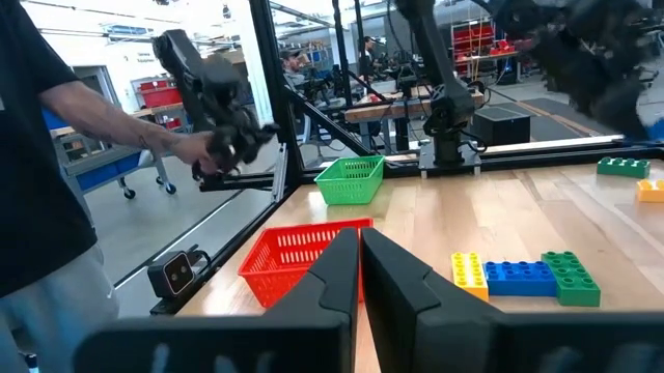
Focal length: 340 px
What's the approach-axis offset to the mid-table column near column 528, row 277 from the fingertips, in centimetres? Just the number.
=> 18.9
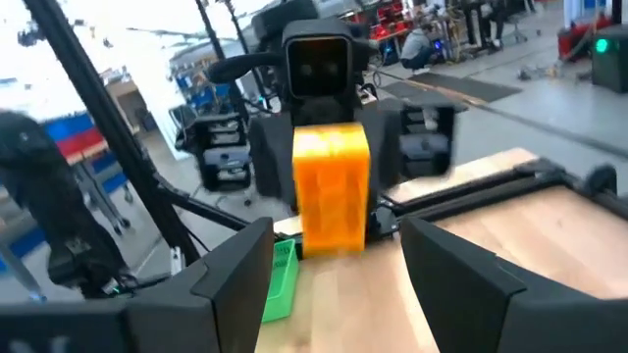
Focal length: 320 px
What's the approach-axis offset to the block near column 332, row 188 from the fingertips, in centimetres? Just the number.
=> 1.9
